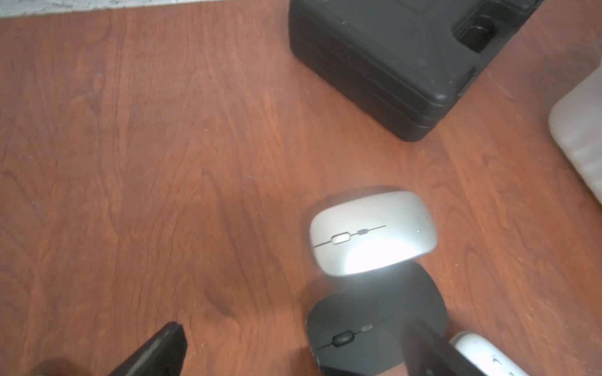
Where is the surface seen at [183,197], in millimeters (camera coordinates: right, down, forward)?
(-114, 9, 221)

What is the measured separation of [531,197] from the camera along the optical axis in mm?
236

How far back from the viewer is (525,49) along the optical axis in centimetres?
31.5

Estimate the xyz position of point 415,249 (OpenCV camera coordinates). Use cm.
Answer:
(9.3, 4.7, 19.0)

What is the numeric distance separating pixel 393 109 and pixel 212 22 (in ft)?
0.864

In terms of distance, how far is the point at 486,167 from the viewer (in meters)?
0.246

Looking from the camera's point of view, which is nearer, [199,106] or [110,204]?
[110,204]

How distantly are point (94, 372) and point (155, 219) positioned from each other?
0.114 m

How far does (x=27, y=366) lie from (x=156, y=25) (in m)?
0.359

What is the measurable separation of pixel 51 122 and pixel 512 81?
1.750 feet

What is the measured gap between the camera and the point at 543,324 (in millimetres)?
193

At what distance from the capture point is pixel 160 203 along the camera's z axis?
0.218 m

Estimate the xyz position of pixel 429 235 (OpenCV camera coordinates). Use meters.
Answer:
(0.109, 0.038, 0.198)

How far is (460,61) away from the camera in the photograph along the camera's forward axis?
20.7cm

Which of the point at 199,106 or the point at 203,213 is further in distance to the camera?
the point at 199,106

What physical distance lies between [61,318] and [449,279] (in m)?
0.324

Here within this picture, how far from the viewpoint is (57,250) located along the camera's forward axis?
0.199 m

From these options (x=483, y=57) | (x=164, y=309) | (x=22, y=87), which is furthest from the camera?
(x=22, y=87)

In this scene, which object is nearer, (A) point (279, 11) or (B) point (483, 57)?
(B) point (483, 57)

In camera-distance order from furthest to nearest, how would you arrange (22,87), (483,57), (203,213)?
(22,87)
(483,57)
(203,213)

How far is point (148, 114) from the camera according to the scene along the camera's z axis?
256 mm

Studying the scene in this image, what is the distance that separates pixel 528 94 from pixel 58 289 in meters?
0.519

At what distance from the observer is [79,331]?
0.580ft
